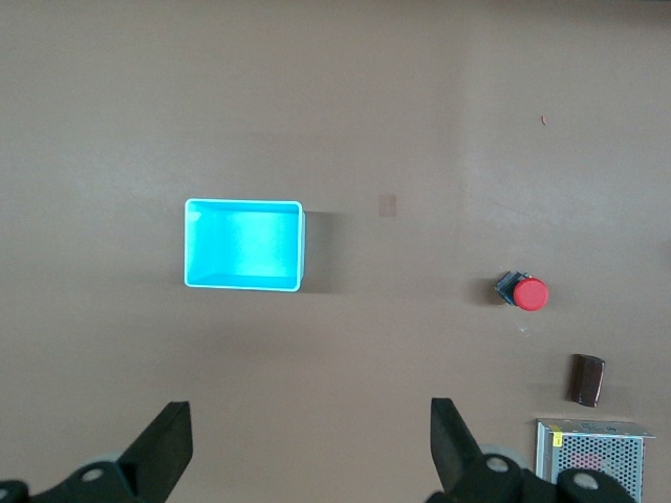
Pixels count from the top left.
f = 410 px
[INFO] the blue tray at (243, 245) lateral side relative to the gripper: left
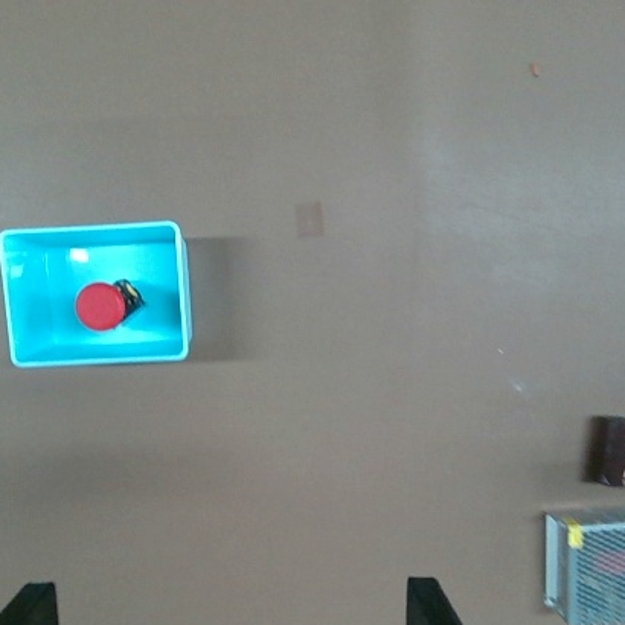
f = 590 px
[INFO] the red cap at (101, 304) lateral side relative to the gripper: left
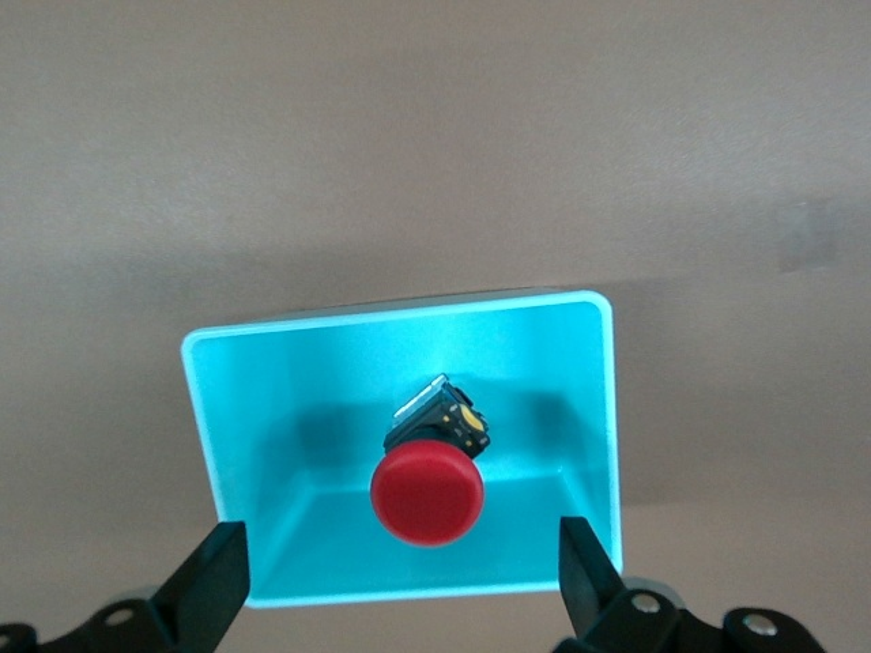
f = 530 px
[INFO] the blue tray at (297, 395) lateral side relative to the gripper: left
